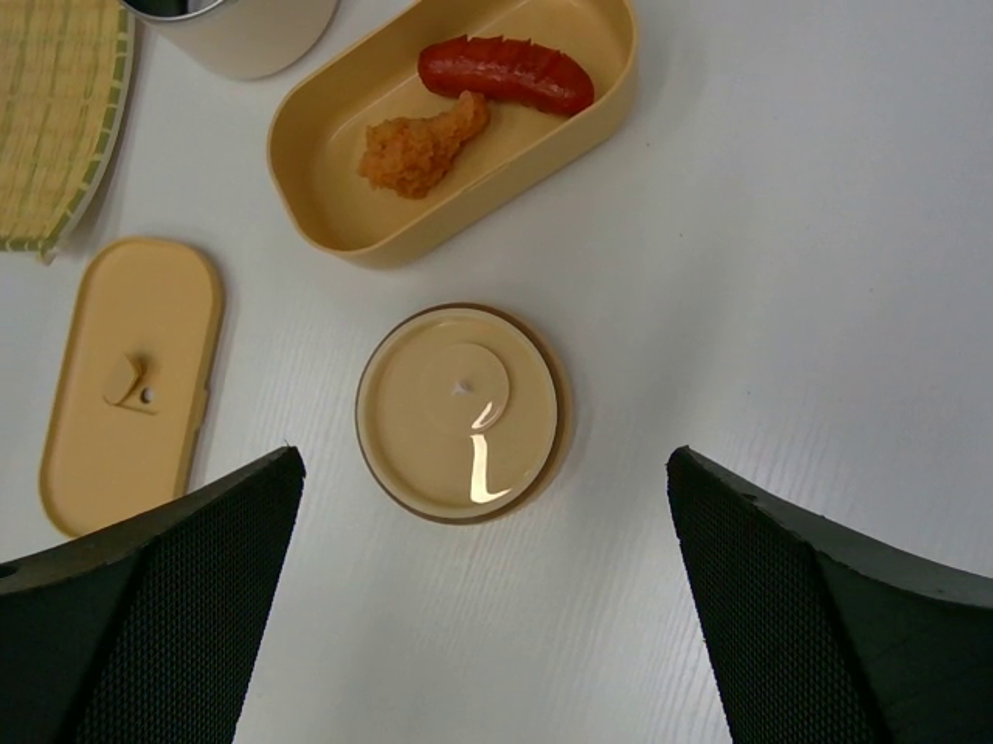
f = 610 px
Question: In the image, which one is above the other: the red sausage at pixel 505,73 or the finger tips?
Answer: The red sausage at pixel 505,73.

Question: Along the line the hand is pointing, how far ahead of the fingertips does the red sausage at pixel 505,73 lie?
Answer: ~8.7 in.

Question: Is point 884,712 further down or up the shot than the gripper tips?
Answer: Down.

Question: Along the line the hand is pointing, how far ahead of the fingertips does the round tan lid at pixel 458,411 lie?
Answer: ~4.0 in.

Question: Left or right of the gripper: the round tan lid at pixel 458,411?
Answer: Left.

